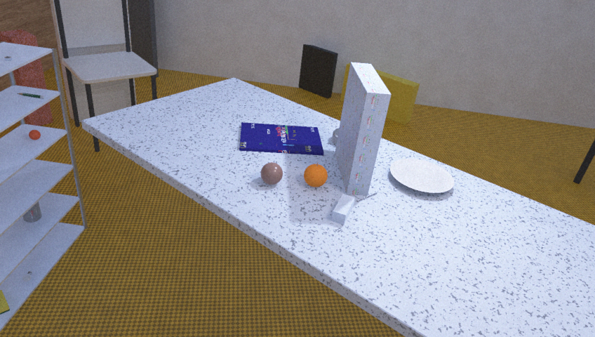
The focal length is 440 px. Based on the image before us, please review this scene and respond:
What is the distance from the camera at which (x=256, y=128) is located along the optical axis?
1355mm

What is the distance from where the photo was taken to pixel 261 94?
1.62 m

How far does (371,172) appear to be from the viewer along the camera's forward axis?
3.539ft

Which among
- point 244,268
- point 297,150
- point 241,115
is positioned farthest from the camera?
point 244,268

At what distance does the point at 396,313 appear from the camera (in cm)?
79.4

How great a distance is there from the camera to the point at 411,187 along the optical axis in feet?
3.80

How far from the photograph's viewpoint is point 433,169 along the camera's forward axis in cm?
124.2

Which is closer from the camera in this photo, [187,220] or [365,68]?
[365,68]

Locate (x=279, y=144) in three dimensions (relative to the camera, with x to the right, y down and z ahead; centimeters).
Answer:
(-5.3, -7.1, 128.1)

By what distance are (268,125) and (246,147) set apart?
16.9 cm

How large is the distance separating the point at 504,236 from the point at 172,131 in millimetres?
943

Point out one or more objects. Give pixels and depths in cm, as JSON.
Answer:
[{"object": "box", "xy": [360, 127], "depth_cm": 101.1}, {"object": "ball", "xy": [271, 173], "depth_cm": 107.5}, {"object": "plate", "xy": [422, 175], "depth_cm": 122.4}, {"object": "block", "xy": [342, 209], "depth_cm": 100.3}]

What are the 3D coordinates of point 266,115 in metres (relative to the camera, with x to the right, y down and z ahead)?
(-0.105, -0.179, 1.467)

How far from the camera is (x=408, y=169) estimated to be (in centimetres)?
124.3

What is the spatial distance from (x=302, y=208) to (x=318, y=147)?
0.990 ft

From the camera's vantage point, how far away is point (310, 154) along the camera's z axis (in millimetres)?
1267

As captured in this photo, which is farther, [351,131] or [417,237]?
[351,131]

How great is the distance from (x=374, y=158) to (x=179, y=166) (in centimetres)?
50.2
